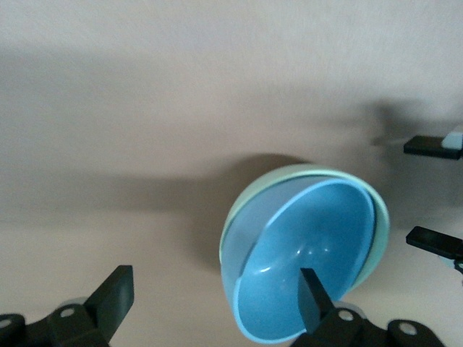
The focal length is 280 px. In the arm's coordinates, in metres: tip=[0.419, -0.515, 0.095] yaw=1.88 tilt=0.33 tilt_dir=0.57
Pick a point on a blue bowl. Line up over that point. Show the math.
Blue bowl: pixel (312, 222)
Spot straight below the gripper: (212, 201)
Offset right in the picture ≈ 0.088 m
Offset up in the picture ≈ -0.016 m
Picture right, in the arm's axes = (cos(yaw), sin(yaw)) = (cos(1.88), sin(1.88)) = (-0.304, 0.953)
Picture up, in the arm's axes = (-sin(yaw), cos(yaw)) = (-0.953, -0.304)
Move = offset right × picture right + offset up × picture up = 0.088 × (-0.304, 0.953) + (-0.016) × (-0.953, -0.304) = (-0.012, 0.089) m
Goal = tip + move = (0.419, -0.515) + (-0.012, 0.089) = (0.407, -0.426) m
Length of the move = √((-0.012)² + 0.089²) = 0.090 m
Already lined up (within 0.02 m)? 0.090 ≥ 0.02, so no
